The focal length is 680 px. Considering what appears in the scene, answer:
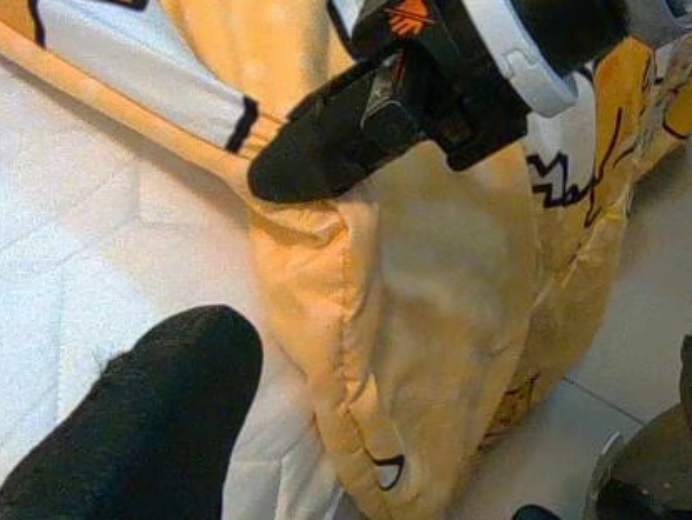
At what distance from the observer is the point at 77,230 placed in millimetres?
297

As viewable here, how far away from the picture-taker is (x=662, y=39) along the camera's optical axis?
0.584 feet

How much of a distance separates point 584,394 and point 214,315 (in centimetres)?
84.5

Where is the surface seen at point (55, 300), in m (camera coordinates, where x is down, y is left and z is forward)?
(0.017, 0.115, 0.281)

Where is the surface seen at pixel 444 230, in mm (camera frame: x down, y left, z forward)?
(-14, -49, 332)

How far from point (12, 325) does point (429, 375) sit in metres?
0.188

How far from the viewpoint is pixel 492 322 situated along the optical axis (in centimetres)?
38.1

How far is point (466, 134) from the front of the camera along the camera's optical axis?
0.219 m

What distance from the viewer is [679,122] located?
801 millimetres

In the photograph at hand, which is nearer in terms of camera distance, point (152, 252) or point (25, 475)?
point (25, 475)

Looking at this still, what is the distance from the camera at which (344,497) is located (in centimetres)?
35.1

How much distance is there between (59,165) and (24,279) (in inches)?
2.23

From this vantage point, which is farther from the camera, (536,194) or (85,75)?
(536,194)

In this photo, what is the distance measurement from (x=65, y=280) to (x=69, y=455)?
23.6 cm

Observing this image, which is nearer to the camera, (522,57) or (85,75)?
(522,57)

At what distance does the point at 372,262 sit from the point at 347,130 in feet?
0.200

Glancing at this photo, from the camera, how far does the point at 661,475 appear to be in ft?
1.399

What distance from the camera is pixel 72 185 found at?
1.010 ft

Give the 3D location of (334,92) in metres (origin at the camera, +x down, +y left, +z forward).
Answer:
(-0.052, 0.003, 0.215)

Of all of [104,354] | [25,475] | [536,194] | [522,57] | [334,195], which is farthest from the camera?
[536,194]

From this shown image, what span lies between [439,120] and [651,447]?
0.327m

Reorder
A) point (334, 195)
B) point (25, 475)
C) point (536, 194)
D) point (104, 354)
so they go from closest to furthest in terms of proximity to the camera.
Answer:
point (25, 475), point (334, 195), point (104, 354), point (536, 194)

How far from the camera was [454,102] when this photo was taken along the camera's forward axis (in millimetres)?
209
